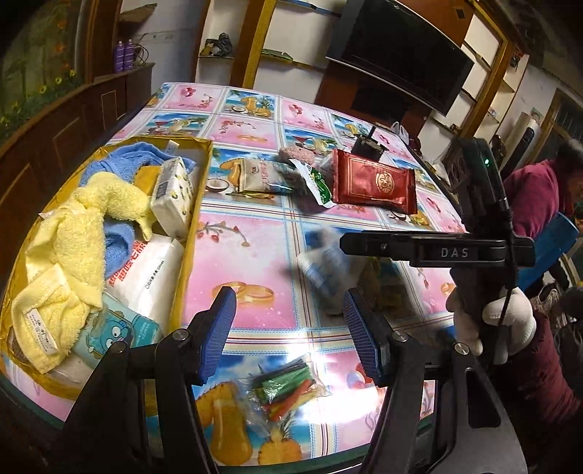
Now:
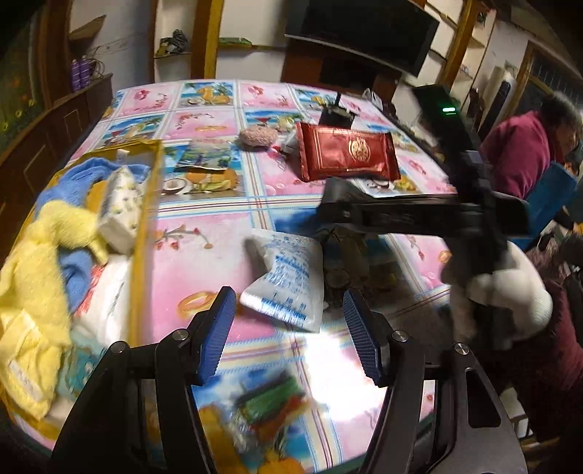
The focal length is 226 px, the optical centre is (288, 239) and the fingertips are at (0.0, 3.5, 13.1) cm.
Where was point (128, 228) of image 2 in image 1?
[180, 213]
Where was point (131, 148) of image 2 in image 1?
[181, 142]
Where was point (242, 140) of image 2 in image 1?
[283, 157]
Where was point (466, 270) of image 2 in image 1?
[473, 298]
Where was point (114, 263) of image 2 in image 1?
[156, 242]
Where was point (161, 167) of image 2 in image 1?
[209, 165]
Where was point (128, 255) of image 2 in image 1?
[173, 237]
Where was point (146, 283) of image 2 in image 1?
[191, 264]
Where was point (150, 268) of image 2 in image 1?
[193, 253]
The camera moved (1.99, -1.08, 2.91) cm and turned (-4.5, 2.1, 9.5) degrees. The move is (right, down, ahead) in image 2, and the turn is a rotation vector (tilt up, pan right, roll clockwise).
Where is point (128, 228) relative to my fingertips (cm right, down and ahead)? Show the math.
Match in image 1: (180, 213)
Lens distortion: too large to triangulate
Depth by eye ≈ 13.6 cm
Right of the camera ≈ -11.9 cm
Down from the camera ≈ -0.9 cm
Offset = (right, down, depth) − fingertips = (-11.9, -0.9, 13.6) − (0.0, 3.5, 13.1) = (-11.9, -4.4, 0.5) cm
Between the fingers? no
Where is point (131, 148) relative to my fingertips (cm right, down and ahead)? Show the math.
Match in image 1: (181, 142)
Lens distortion: too large to triangulate
Depth by eye ≈ 20.4 cm
Right of the camera ≈ -18.8 cm
Down from the camera ≈ -10.9 cm
Offset = (right, down, depth) − fingertips = (-18.8, -10.9, 20.4) − (0.0, 3.5, 13.1) = (-18.8, -14.4, 7.3) cm
Between the fingers? no
